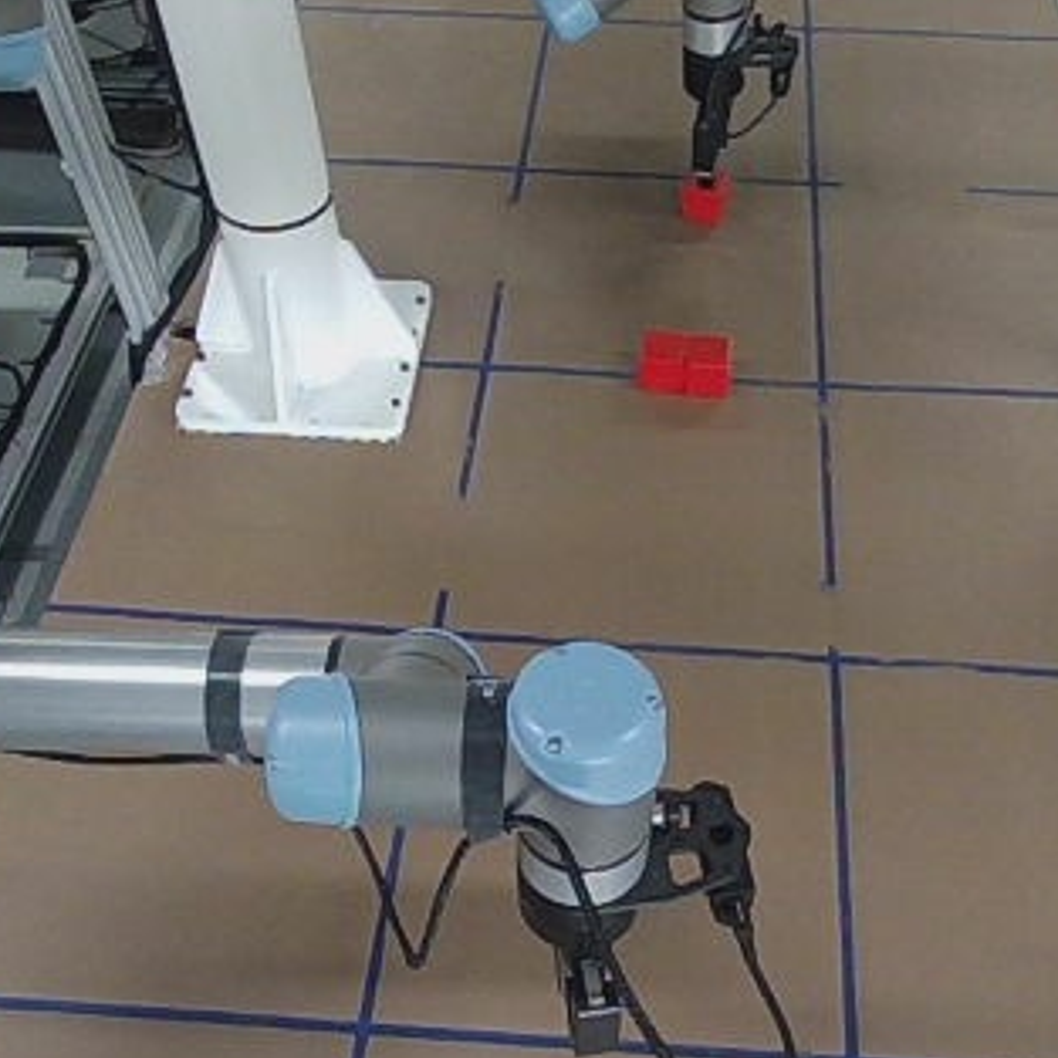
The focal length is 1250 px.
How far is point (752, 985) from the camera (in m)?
1.05
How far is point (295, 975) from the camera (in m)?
1.05
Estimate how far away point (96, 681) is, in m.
0.72
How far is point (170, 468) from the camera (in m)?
1.40
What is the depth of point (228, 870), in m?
1.11
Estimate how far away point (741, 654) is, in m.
1.25
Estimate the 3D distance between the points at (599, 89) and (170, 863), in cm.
132.1
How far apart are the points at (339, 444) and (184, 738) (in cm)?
74.3
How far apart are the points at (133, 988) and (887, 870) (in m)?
0.66
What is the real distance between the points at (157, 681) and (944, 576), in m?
0.86
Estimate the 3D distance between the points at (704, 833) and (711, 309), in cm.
99.9
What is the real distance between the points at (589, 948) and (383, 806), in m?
0.19
